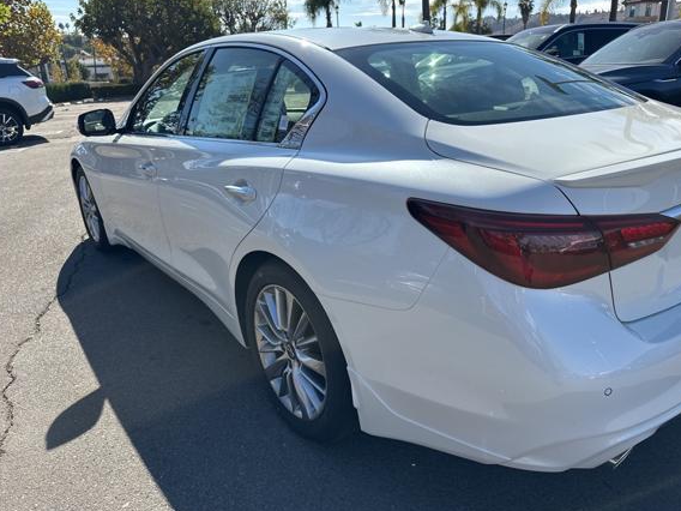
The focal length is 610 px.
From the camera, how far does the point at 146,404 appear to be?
3.04m

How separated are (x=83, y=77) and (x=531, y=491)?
254 ft

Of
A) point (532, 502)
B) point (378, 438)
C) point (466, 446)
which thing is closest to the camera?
point (466, 446)

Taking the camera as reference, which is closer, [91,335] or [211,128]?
[211,128]

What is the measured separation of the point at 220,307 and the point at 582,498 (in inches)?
72.7

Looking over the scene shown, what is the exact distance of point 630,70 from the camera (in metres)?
7.11

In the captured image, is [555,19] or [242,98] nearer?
[242,98]

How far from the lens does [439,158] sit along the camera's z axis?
1.95 metres

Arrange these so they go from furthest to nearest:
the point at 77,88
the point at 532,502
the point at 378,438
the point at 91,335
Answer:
1. the point at 77,88
2. the point at 91,335
3. the point at 378,438
4. the point at 532,502

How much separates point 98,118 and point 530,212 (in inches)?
140

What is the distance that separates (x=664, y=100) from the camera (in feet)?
23.1

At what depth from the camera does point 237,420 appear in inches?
113

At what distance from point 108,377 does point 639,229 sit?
2748 mm

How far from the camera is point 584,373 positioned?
5.36 ft

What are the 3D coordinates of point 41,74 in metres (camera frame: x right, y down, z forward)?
(-23.03, -13.90, 47.22)

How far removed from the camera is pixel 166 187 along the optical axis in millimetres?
3334

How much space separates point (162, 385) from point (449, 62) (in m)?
2.15

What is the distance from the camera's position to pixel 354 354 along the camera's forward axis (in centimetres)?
213

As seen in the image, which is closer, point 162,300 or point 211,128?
point 211,128

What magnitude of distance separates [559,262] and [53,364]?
9.71 feet

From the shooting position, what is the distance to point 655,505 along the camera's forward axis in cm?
217

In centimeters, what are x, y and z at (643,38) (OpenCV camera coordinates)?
(394, -281, 781)

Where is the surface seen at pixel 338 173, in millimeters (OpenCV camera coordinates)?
(-6, -292, 2157)
